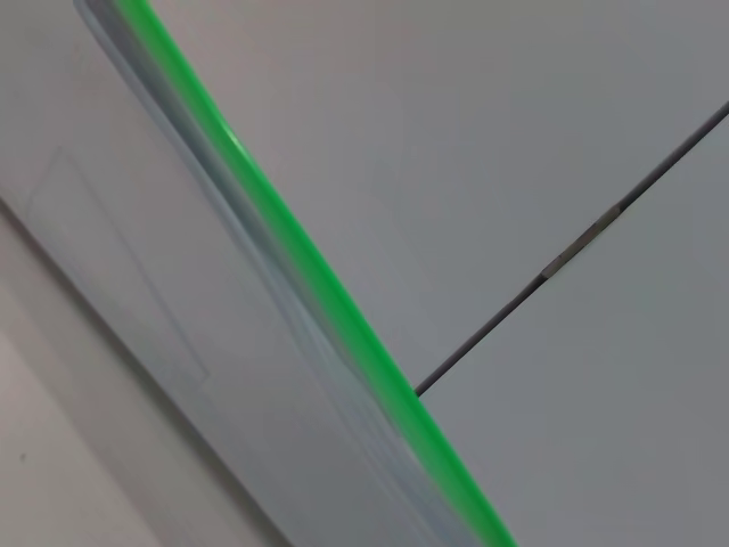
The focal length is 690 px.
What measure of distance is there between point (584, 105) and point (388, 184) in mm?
92

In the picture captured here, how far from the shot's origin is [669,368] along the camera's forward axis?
0.290m

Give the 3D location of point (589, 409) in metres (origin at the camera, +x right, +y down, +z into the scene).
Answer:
(0.094, 0.058, 0.300)

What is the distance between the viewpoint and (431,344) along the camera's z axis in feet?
1.056

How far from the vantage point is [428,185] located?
32.0cm

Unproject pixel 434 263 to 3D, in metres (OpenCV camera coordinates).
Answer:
(0.029, -0.005, 0.319)

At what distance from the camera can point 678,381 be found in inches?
11.39

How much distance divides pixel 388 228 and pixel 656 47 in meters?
0.135

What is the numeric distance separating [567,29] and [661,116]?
0.055 meters

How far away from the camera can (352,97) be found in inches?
13.05

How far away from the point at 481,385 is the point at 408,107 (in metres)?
0.134

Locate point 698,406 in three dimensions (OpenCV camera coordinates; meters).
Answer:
(0.135, 0.054, 0.288)

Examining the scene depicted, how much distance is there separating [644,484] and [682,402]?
0.127 ft

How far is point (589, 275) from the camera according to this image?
0.977 ft

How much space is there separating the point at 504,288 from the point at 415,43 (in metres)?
0.123

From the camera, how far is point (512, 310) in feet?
1.020

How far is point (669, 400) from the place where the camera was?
291mm

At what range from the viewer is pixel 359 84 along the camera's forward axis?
33.1 centimetres
